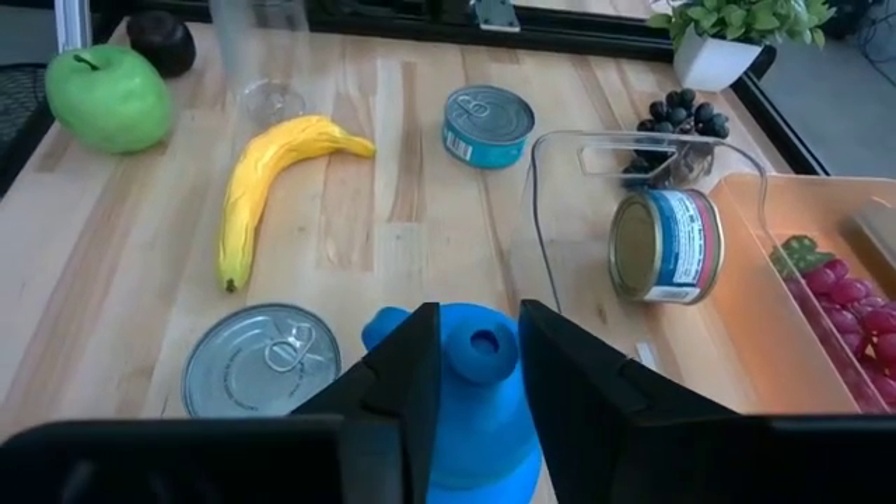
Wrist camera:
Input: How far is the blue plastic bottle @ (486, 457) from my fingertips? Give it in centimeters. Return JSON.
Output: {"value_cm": 3.1}
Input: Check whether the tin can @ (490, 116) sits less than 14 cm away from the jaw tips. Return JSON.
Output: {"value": false}
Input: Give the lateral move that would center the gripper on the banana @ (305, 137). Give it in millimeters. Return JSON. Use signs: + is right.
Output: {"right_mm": -128}
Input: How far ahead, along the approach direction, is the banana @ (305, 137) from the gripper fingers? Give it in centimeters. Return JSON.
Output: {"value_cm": 29.2}
